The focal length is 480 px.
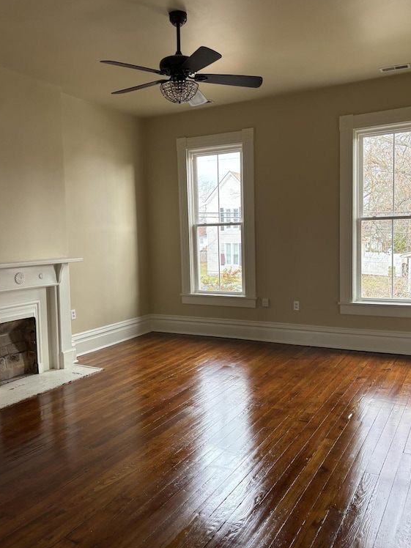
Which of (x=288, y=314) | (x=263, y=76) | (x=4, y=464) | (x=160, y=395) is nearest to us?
(x=4, y=464)

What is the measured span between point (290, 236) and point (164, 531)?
4083mm

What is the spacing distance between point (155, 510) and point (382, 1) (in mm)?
3541

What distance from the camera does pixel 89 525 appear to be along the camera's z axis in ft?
7.42

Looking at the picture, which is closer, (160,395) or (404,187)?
(160,395)

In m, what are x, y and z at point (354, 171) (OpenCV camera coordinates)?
(1.66, -1.13, 5.30)

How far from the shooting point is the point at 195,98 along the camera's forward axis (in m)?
3.84

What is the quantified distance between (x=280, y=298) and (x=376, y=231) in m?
1.37

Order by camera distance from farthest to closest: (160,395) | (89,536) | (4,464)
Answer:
(160,395), (4,464), (89,536)

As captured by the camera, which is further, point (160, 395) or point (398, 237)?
point (398, 237)

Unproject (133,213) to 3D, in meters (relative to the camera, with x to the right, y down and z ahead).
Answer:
(-0.97, -0.82, 6.51)

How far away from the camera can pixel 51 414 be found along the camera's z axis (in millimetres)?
3733

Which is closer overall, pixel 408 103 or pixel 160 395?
pixel 160 395

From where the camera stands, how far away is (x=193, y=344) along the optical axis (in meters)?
5.93

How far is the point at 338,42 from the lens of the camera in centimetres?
404

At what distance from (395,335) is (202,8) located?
3764 mm

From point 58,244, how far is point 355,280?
3.32m

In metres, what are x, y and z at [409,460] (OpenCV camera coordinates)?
(1.20, 1.10, 2.79)

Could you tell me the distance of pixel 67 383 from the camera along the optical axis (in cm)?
451

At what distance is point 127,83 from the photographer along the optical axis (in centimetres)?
502

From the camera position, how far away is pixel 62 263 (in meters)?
4.92

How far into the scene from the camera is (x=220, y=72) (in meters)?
4.78

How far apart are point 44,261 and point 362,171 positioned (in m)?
3.53
